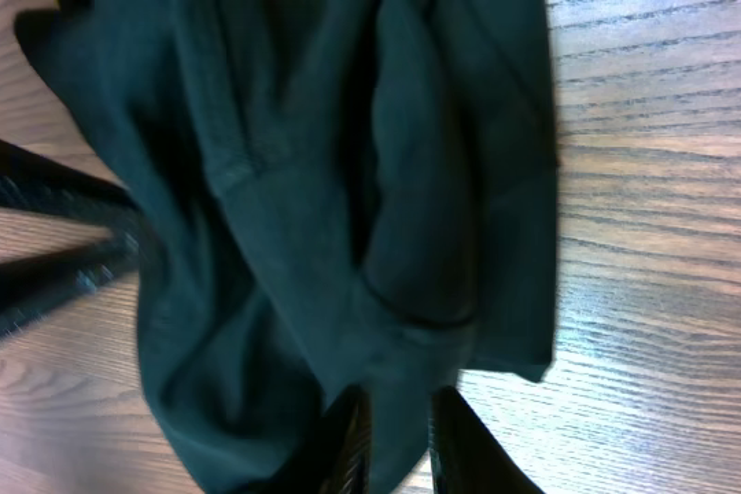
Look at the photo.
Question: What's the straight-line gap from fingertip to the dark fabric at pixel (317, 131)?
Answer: 12.2 cm in a straight line.

